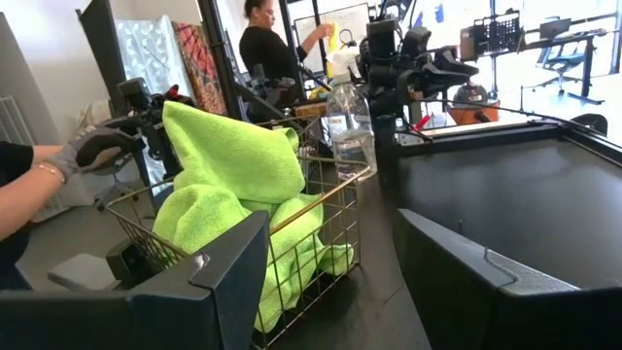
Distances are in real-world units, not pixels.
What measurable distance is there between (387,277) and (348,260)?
4.7 cm

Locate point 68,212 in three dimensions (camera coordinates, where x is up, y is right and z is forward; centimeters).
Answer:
(-42.1, -270.2, 351.6)

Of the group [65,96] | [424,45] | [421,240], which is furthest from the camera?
[65,96]

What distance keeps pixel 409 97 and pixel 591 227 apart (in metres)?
0.32

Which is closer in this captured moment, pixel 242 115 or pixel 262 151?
pixel 262 151

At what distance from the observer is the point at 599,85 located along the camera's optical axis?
11.481 feet

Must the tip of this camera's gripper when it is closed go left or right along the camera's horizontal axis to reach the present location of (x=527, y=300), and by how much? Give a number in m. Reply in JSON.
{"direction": "right", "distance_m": 0.025}

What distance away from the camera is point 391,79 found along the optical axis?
637 millimetres

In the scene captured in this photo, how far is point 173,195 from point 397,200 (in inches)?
13.94

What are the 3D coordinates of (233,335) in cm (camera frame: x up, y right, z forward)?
(-3.6, -1.7, 7.0)

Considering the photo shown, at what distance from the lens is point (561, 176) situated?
49.7 cm

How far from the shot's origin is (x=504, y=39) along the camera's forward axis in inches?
137.49

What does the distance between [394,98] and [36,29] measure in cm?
405.4

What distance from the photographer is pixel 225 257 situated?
71 millimetres

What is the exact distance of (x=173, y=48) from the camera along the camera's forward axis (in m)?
3.27

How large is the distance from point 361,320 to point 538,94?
4.42 m

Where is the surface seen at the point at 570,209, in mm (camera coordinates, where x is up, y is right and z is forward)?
(-45, 340, 408)

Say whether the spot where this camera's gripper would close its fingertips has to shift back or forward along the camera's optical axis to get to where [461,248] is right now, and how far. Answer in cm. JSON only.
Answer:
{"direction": "back", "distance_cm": 3.4}

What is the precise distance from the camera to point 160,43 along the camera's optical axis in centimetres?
313.6

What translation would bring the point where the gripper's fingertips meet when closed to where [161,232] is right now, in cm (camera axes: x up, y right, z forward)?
(-4.3, -16.7, 22.5)

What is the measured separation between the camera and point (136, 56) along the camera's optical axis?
2.88m

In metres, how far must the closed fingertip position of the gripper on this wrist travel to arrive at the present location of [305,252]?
0.24

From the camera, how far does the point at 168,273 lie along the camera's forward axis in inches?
2.53

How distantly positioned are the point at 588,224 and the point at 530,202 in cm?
7.7

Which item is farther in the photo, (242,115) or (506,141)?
(242,115)

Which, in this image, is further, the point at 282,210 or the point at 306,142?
the point at 306,142

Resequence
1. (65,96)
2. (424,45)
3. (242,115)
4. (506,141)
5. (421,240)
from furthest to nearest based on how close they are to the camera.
(65,96) > (242,115) > (506,141) > (424,45) > (421,240)
